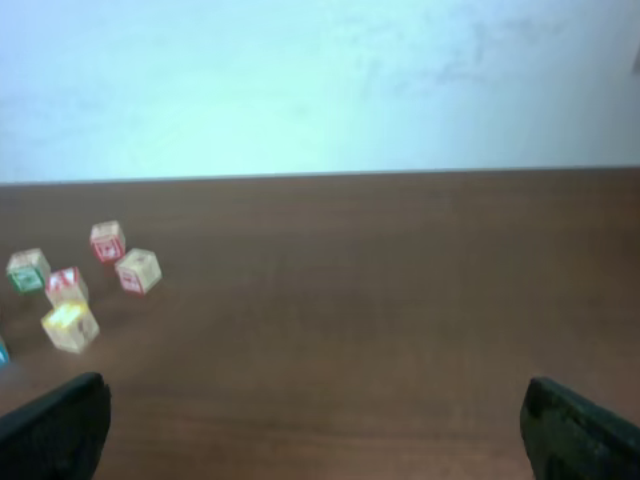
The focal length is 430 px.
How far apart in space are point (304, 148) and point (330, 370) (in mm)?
366

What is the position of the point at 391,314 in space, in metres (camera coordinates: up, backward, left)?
(-0.069, -0.405, -0.066)

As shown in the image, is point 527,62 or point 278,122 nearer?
point 527,62

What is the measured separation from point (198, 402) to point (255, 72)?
1.376ft

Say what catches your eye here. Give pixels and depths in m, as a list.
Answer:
- pale wall [290,80]: 0.573 m

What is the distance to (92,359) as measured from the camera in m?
0.383

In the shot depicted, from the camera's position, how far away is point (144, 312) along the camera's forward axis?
42.8 centimetres

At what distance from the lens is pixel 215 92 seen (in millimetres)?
591

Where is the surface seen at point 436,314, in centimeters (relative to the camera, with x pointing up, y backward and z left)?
(-6.8, -40.1, -10.8)

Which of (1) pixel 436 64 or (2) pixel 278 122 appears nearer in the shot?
(1) pixel 436 64

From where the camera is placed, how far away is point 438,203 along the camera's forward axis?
0.558 m

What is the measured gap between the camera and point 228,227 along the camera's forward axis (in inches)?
21.53

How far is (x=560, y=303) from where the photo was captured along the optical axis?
400 mm

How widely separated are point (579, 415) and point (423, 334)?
0.314 meters

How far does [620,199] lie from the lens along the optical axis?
53.6cm

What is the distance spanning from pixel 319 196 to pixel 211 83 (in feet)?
0.698

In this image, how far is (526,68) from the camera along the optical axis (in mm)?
539

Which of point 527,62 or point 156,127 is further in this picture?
point 156,127
